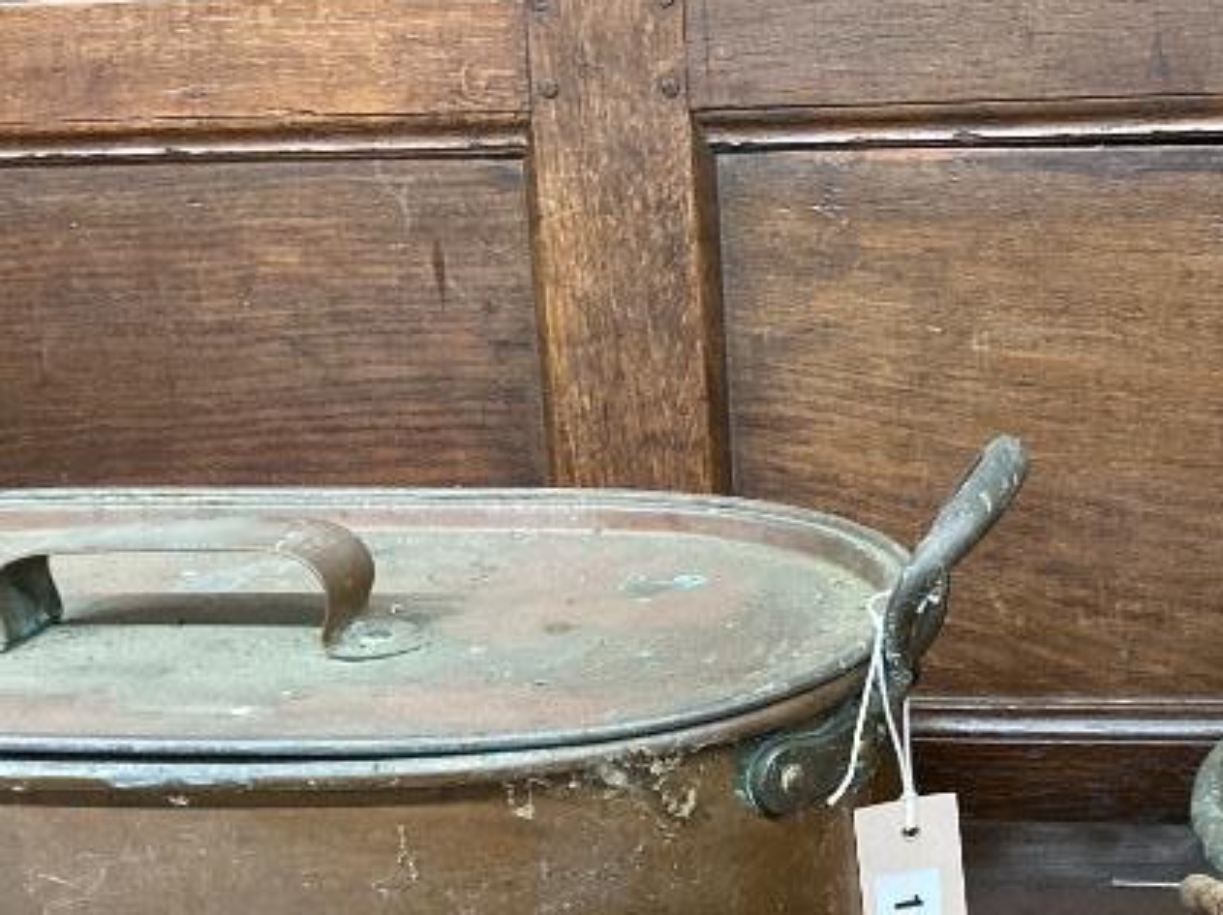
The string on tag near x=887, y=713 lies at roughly 4.0 feet from the camera.
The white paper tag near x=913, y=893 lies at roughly 4.1 feet from the camera.
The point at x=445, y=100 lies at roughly 4.7 feet from the camera.
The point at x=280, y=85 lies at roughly 4.8 feet from the camera.
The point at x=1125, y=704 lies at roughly 4.9 feet from the camera.
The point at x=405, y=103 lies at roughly 4.7 feet from the camera.
